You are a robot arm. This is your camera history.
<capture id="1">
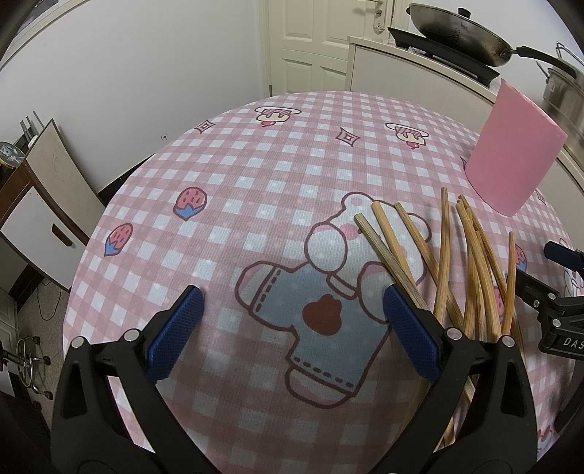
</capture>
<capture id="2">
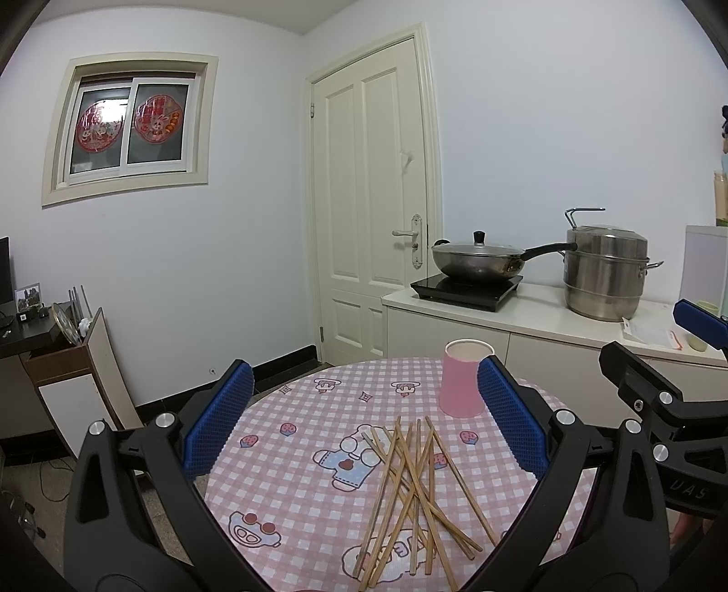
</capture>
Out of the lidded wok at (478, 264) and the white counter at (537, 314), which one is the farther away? The lidded wok
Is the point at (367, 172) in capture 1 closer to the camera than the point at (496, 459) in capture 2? Yes
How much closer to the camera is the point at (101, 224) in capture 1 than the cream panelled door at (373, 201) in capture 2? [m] 1.271 m
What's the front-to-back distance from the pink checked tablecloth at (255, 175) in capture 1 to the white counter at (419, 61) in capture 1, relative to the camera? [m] About 0.148 m
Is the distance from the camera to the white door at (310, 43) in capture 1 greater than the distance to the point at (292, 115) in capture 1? Yes
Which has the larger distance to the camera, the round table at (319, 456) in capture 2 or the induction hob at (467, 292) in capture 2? The induction hob
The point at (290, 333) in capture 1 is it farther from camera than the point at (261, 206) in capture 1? No
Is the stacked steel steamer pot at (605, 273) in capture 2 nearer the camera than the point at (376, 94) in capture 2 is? Yes
